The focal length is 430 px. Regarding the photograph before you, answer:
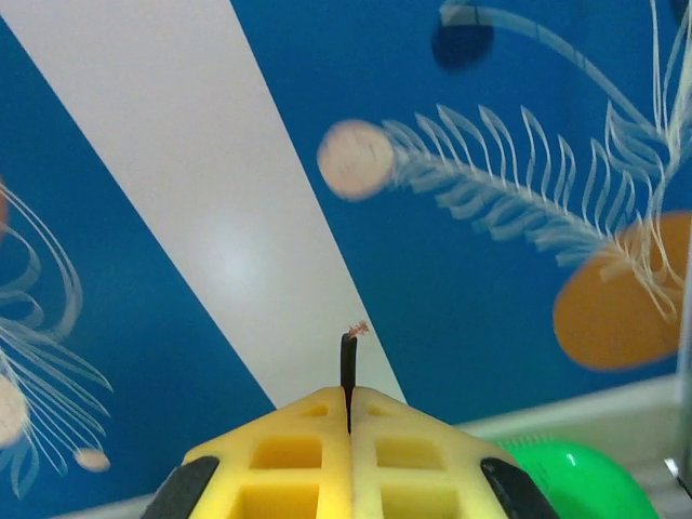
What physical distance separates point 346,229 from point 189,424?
275 mm

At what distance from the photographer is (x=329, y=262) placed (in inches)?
12.83

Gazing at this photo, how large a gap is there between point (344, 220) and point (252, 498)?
0.254 meters

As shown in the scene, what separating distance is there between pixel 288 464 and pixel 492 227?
0.271m

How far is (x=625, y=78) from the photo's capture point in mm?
257

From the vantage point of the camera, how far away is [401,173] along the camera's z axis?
0.288 metres

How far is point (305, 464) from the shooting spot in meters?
0.074

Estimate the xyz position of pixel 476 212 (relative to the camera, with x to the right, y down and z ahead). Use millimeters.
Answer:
(95, -34, 304)

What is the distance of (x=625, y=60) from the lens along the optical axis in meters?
0.251

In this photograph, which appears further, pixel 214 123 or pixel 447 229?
pixel 447 229

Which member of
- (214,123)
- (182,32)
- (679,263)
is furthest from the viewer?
(679,263)

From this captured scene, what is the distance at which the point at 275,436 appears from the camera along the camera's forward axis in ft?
0.235

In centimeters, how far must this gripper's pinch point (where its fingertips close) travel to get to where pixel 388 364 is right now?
30.3

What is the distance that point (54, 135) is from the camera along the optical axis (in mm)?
271

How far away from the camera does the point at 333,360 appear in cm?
38.3

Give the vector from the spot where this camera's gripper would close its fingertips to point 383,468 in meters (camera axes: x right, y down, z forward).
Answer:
(0.004, -0.003, -0.031)

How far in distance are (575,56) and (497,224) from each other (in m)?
0.115

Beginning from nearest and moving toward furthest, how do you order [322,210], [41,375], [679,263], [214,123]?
1. [214,123]
2. [322,210]
3. [679,263]
4. [41,375]

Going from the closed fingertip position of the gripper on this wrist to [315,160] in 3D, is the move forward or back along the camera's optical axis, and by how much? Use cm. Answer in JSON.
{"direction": "forward", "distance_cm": 18.8}

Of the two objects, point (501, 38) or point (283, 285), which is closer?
point (501, 38)

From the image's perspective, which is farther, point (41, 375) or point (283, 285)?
point (41, 375)

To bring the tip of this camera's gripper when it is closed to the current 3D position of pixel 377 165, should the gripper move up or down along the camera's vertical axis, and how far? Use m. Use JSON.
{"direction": "up", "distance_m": 0.096}

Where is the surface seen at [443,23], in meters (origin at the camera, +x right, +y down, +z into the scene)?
(0.057, -0.134, 0.240)

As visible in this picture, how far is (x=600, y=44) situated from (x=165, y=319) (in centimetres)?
36.4

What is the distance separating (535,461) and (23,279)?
48.9cm

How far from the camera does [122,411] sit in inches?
16.48

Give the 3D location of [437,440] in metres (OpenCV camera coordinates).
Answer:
(0.016, 0.030, 0.071)
